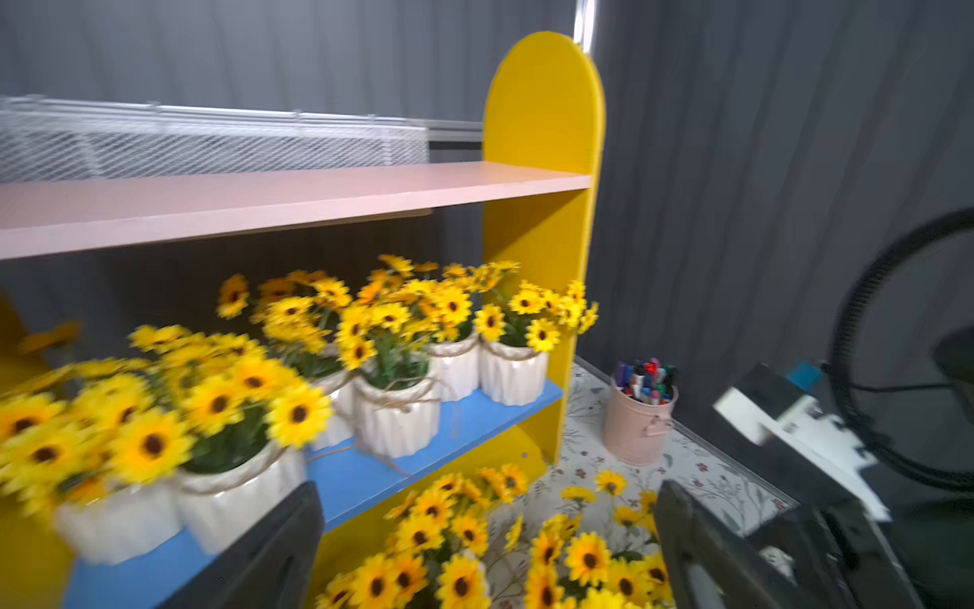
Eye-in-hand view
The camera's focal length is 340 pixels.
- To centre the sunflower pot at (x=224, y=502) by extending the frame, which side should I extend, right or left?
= left
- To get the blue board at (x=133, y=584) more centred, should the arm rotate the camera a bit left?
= yes
